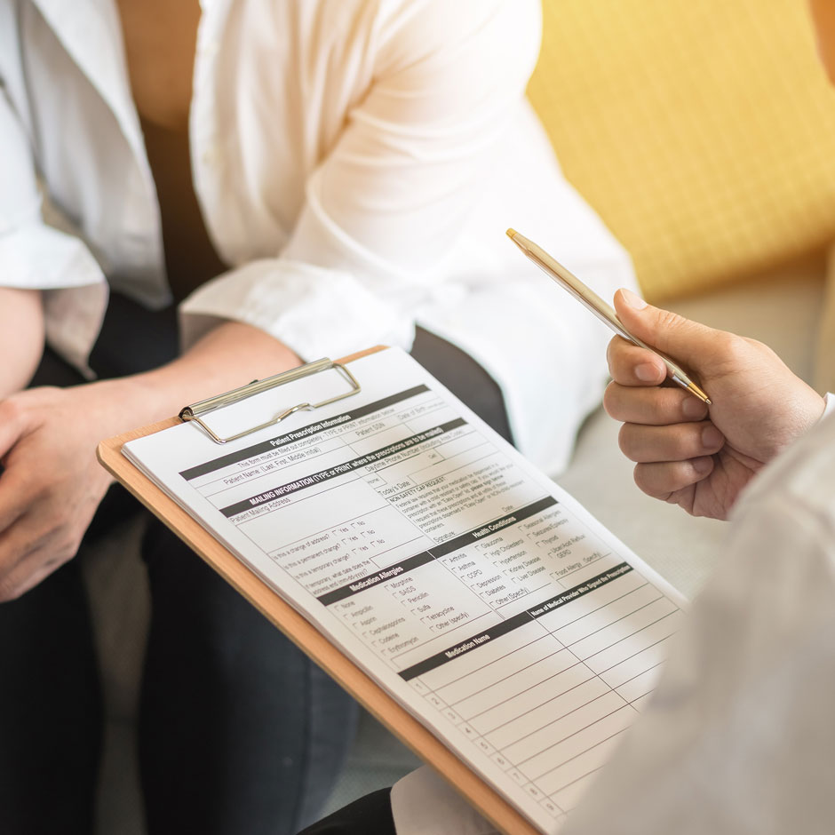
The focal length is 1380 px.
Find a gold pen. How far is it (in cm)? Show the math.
Location: (598, 307)
Edges: (509, 229), (711, 403)
Size in the image = sqrt((711 - 509)**2 + (403 - 229)**2) = 267 px
Real size ~ 14.3 cm
Depth = focal length * real size / size in the image = 1380 * 14.3 / 267 = 73.9 cm
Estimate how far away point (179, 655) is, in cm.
92.8
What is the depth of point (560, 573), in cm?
70.8
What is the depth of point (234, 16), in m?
0.992
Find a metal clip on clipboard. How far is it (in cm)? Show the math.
Location: (265, 386)
Edges: (181, 418), (352, 374)
Size in the image = sqrt((352 - 181)**2 + (418 - 374)**2) = 177 px
Real size ~ 9.6 cm
Depth = focal length * real size / size in the image = 1380 * 9.6 / 177 = 74.8 cm
